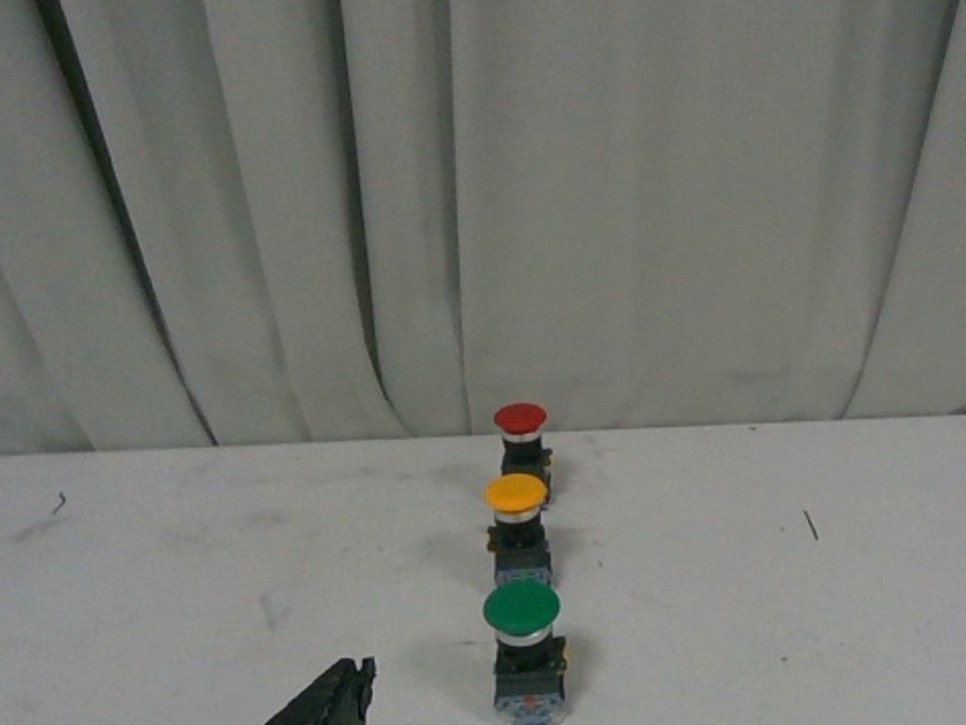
* **forward reach from the fingertips to the yellow button at column 513, row 493:** 34.6 cm.
* **the yellow button at column 513, row 493 lateral position vs fingertips:** Left 6.2 cm.
* **the green button at column 523, row 608 distance along gripper axis:** 24.0 cm.
* **the green button at column 523, row 608 side-to-side offset from the fingertips:** Left 4.7 cm.
